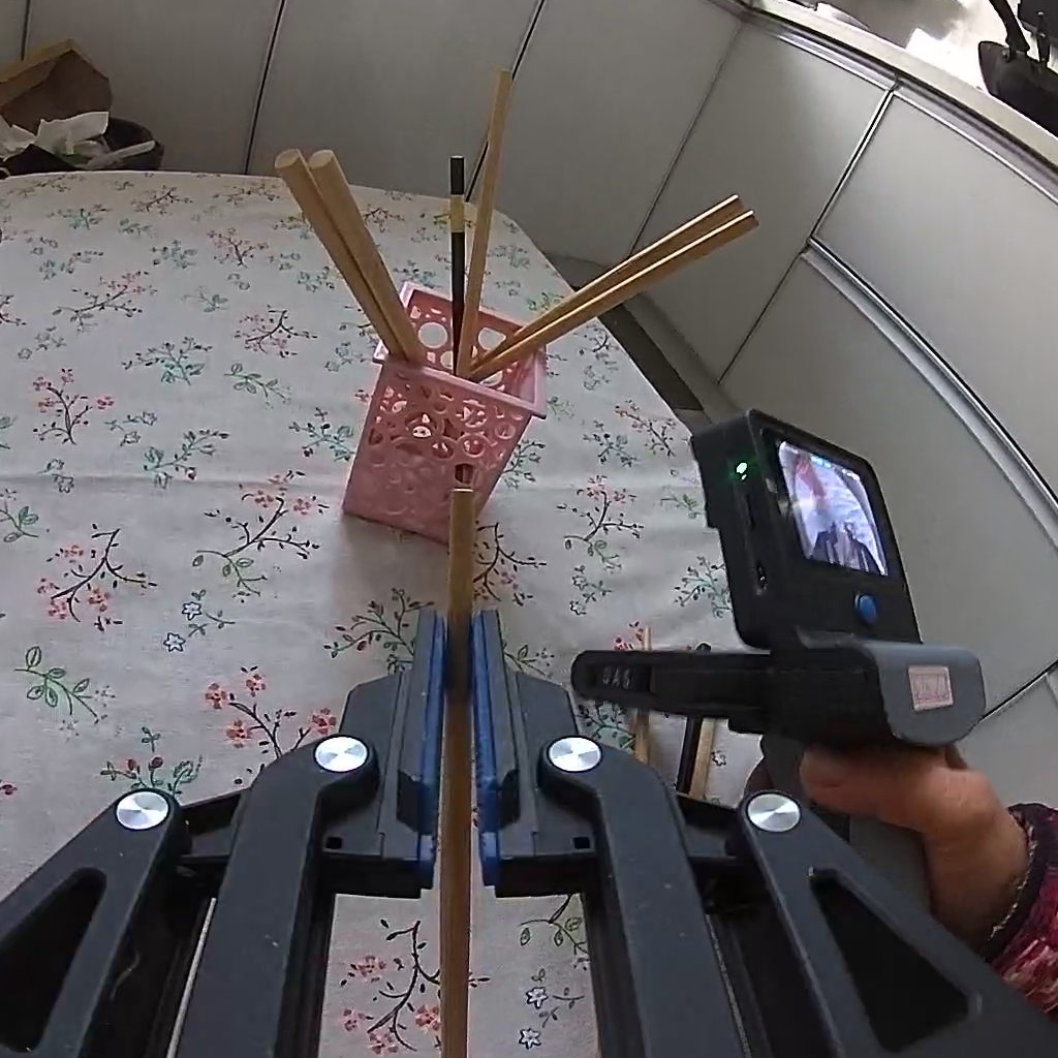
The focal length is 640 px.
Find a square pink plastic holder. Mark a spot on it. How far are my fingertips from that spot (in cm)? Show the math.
Where the fingertips would meet: pixel (463, 644), depth ≈ 13.1 cm
Square pink plastic holder: pixel (431, 421), depth ≈ 28.5 cm
Ahead = object depth − fingertip depth = 28.5 − 13.1 = 15.4 cm
Right of the fingertips ≈ -1.4 cm
Down from the fingertips ≈ -6.0 cm
Total distance = √(ahead² + right² + down²) = √(15.4² + (-1.4)² + (-6.0)²) = 16.6 cm
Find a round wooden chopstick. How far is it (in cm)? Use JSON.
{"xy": [592, 300], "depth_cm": 28.9}
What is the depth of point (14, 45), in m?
0.587
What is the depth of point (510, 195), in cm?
111.6
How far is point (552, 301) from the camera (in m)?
0.572
